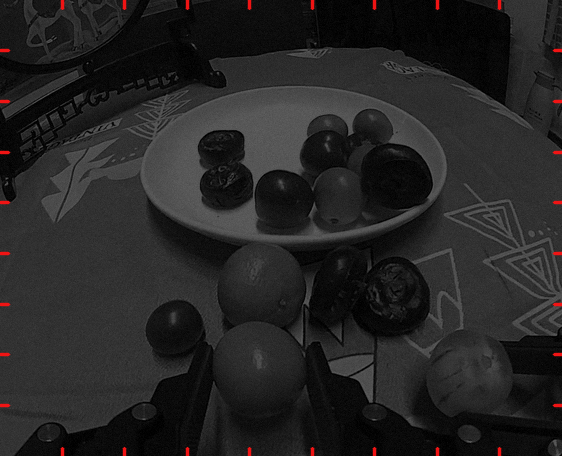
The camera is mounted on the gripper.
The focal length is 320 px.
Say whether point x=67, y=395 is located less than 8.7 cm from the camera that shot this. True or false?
False.
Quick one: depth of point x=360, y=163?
It's roughly 22 cm from the lens.
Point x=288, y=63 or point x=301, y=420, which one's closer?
Should be point x=301, y=420.
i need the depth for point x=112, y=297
It's about 19 cm away.
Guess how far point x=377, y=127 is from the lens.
Roughly 28 cm.
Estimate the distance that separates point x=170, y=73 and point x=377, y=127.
My estimate is 40 cm.
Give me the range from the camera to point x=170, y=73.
50 cm or so.
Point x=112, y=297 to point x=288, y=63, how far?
approx 54 cm
